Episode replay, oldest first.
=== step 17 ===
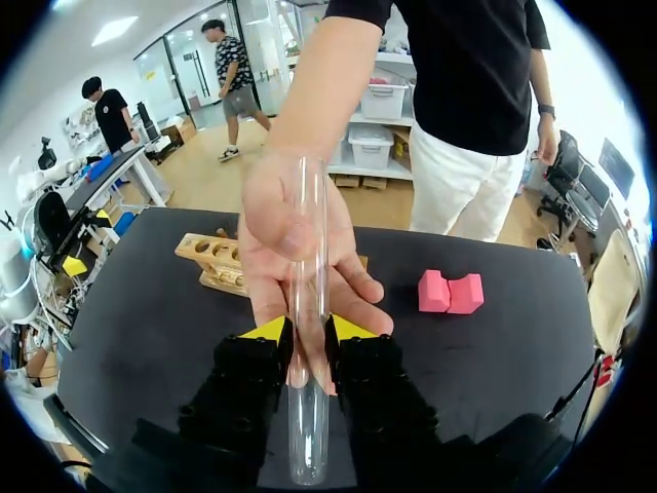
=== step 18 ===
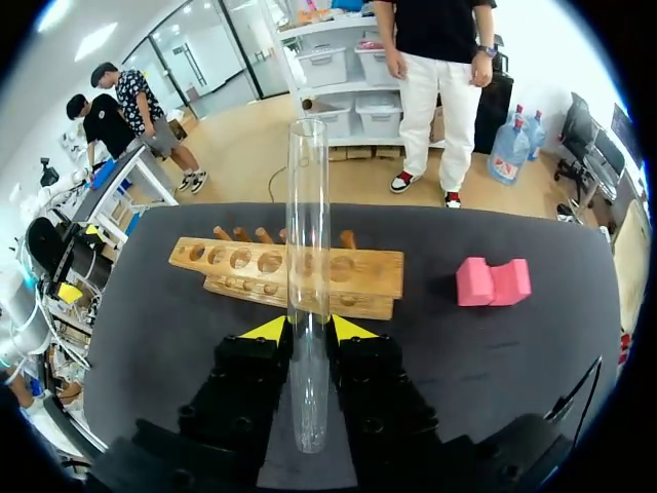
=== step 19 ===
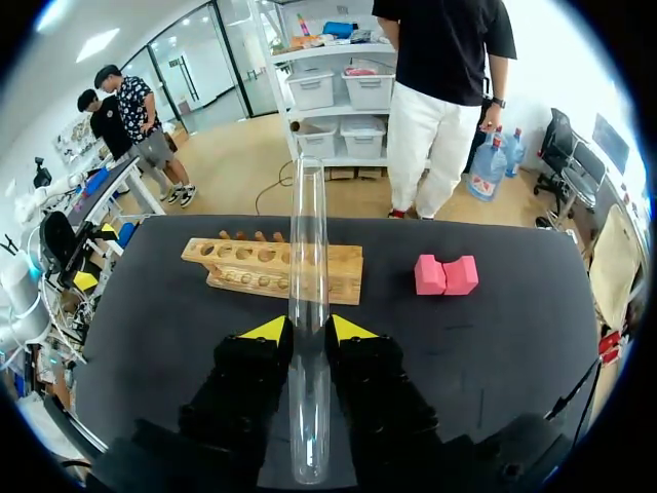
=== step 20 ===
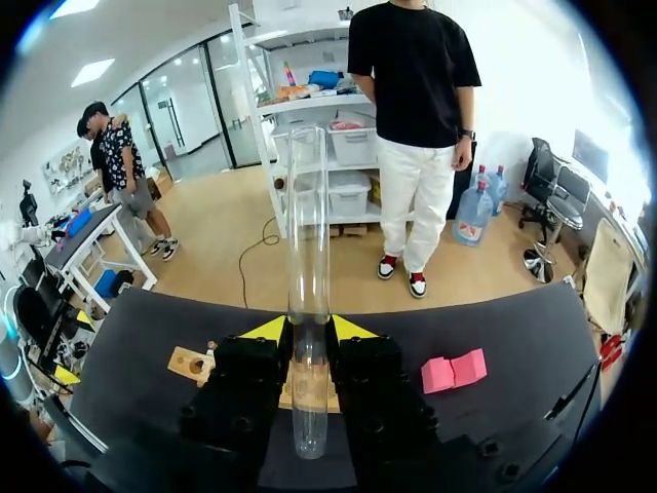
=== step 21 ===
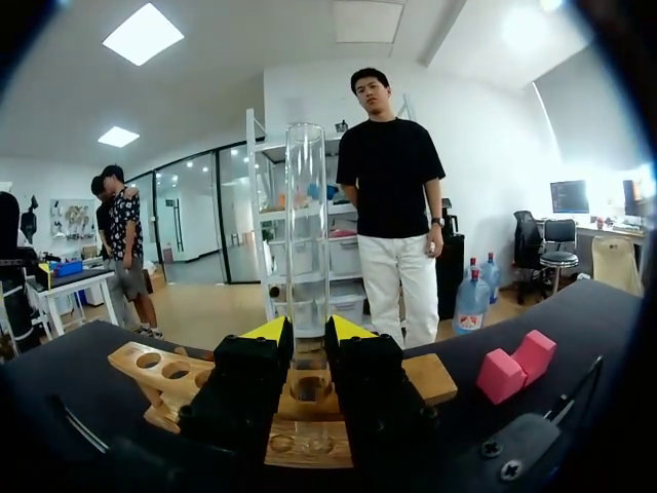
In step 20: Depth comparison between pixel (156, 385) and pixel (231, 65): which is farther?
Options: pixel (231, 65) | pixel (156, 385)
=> pixel (231, 65)
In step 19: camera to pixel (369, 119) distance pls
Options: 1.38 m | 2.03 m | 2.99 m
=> 1.38 m
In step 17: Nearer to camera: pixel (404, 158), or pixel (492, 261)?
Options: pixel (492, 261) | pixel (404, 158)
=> pixel (492, 261)
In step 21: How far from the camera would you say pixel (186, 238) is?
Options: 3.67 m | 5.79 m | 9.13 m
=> 3.67 m
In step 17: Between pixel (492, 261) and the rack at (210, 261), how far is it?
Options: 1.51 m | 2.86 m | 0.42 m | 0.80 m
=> 0.42 m
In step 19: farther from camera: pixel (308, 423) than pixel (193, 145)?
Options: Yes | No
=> No
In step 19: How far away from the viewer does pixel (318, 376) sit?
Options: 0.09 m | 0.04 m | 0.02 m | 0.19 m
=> 0.09 m
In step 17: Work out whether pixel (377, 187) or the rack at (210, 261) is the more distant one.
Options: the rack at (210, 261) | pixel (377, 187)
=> pixel (377, 187)
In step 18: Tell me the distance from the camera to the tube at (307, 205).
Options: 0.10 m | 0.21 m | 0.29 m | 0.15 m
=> 0.10 m
